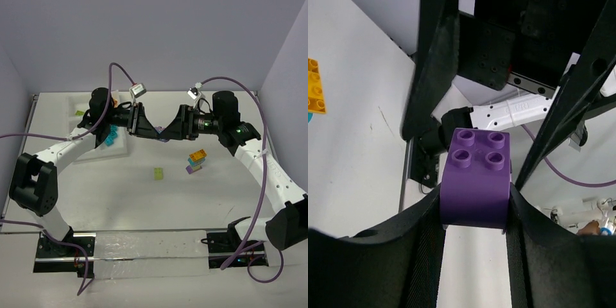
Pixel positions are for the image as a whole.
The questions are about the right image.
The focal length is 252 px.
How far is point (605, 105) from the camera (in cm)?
45.1
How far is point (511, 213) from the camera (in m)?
0.107
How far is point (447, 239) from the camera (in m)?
0.583
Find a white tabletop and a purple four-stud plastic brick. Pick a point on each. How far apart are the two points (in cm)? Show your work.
White tabletop: pixel (345, 166), depth ≈ 40.1 cm
Purple four-stud plastic brick: pixel (474, 183), depth ≈ 11.1 cm
Offset across the image ≈ 22.1 cm
Depth offset = 40.1 - 11.1 = 29.0 cm
Straight-line distance = sqrt(offset across the image^2 + depth offset^2) = sqrt(22.1^2 + 29.0^2) = 36.5 cm
